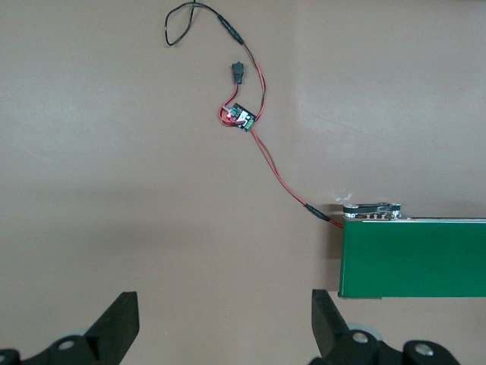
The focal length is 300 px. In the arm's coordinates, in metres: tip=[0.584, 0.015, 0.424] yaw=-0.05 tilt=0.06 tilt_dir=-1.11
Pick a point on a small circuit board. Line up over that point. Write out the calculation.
Small circuit board: at (238, 114)
Where the gripper would land: (234, 187)
Error right in the picture: about 0.012 m
Error up in the picture: about 0.142 m
Picture right, in the arm's axes = (cos(yaw), sin(yaw)) = (cos(-0.05), sin(-0.05)) = (0.999, -0.050)
Picture up, in the arm's axes = (-sin(yaw), cos(yaw)) = (0.050, 0.999)
Move = error right * picture right + error up * picture up = 0.012 * (0.999, -0.050) + 0.142 * (0.050, 0.999) = (0.019, 0.141) m
New position = tip + move = (0.584, 0.015) + (0.019, 0.141) = (0.603, 0.156) m
Distance to move = sqrt(0.019^2 + 0.141^2) = 0.142 m
Already lined up (within 0.02 m)? 0.142 >= 0.02, so no
